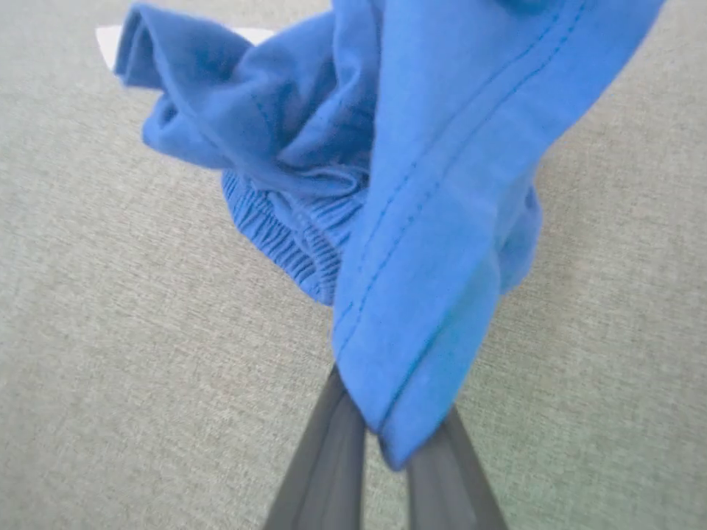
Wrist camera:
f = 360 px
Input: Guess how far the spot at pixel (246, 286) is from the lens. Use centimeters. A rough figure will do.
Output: 16 centimeters.
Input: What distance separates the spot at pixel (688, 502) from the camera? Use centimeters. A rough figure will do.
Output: 9 centimeters.
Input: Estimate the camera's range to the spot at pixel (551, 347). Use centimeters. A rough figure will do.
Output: 12 centimeters.
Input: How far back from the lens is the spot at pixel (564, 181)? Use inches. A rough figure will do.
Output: 6 inches.
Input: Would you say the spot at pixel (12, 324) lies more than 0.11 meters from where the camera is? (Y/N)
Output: Y.
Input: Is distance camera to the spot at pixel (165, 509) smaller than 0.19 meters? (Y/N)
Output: Y.
